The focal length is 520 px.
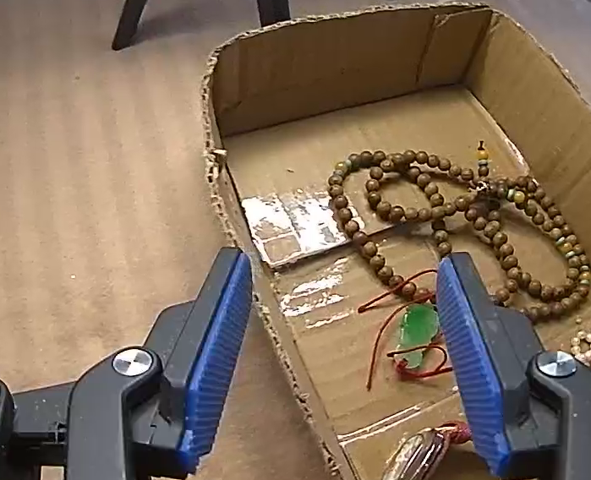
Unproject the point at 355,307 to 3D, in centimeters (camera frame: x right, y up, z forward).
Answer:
(2.6, -3.0, 22.9)

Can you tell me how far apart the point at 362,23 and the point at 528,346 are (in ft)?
0.648

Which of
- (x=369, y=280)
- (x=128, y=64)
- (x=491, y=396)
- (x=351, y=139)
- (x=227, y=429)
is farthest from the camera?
(x=128, y=64)

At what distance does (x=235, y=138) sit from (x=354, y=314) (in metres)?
0.109

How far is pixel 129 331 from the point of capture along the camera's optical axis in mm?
221

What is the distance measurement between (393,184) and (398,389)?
0.101 meters

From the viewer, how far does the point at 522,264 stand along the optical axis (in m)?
0.242

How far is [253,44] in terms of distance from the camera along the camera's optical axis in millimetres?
224

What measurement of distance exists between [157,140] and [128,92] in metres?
0.041

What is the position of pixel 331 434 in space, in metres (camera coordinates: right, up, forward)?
(0.010, -0.059, 0.149)

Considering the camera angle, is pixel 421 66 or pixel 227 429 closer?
pixel 227 429

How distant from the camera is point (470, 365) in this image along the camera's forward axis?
0.089m

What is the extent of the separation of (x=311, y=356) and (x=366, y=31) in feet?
0.517

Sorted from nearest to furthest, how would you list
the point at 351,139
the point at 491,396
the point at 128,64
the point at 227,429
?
the point at 491,396
the point at 227,429
the point at 351,139
the point at 128,64

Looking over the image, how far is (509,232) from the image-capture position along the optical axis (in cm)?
25.0

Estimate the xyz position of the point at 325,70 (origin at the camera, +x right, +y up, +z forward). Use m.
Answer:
(0.015, 0.086, 0.255)

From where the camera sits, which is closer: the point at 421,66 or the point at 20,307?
the point at 20,307

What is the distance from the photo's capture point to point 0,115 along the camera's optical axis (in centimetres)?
26.8

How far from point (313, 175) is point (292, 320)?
75 millimetres

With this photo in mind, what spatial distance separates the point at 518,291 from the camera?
9.26 inches

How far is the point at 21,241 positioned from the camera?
0.235 m

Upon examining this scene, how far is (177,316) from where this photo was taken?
0.105 meters
